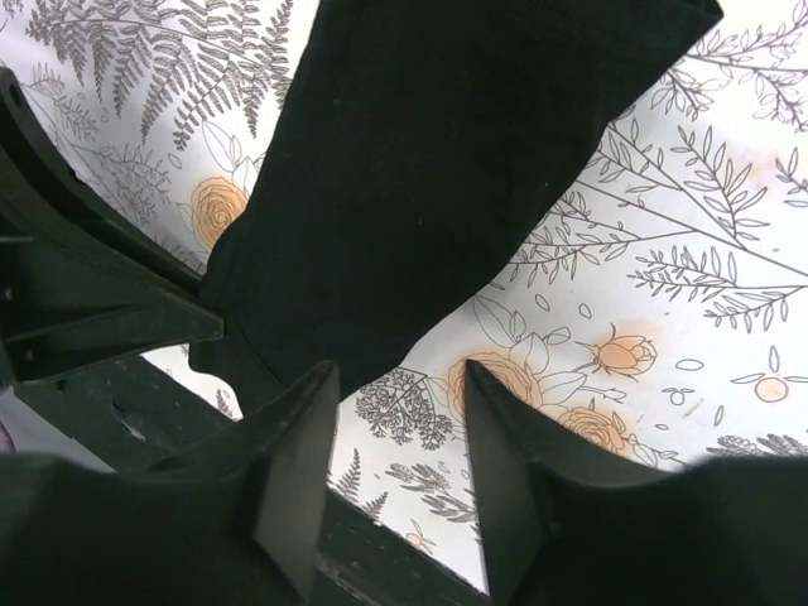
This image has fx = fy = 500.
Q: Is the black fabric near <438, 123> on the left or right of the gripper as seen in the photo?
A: right
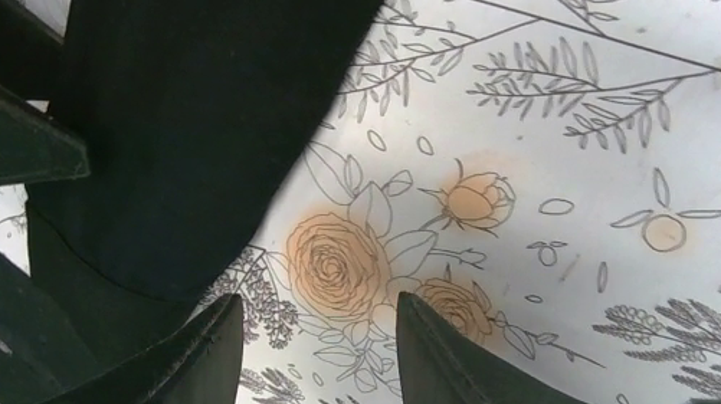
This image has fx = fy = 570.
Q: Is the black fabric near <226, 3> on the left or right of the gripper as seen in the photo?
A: left
